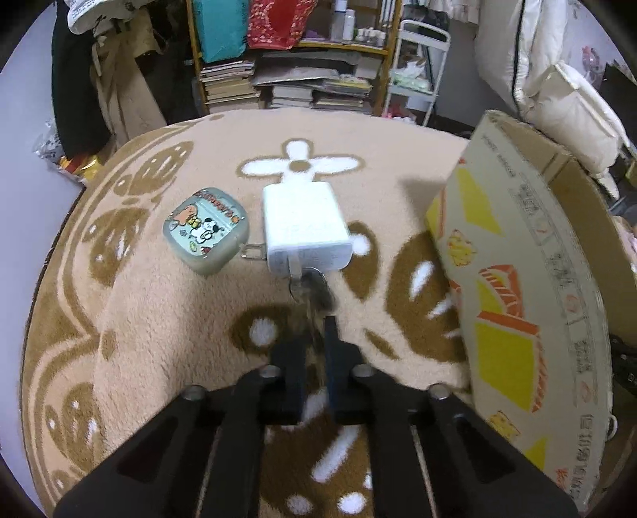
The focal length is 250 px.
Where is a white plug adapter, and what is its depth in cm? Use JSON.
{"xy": [306, 225], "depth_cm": 15.0}
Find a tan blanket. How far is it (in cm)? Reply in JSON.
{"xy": [127, 326], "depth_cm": 13.7}
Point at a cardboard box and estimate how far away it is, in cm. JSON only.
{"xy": [525, 250], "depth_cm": 9.3}
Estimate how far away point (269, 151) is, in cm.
23.6
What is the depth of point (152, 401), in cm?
11.4
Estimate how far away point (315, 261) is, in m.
0.150
